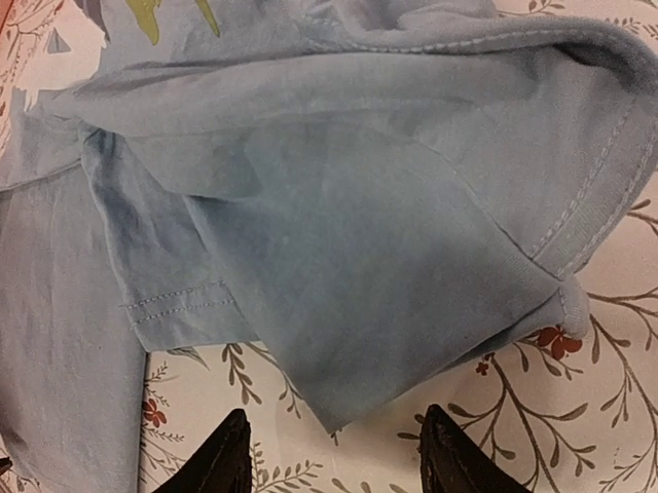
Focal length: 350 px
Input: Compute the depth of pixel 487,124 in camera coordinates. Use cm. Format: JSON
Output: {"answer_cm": 9.0}
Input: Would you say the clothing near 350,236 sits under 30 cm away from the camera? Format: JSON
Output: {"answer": true}
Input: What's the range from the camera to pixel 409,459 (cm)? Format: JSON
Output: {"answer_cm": 9.8}
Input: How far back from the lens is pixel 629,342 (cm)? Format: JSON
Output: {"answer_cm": 8.1}
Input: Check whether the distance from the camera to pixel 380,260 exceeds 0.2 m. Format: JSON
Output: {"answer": false}
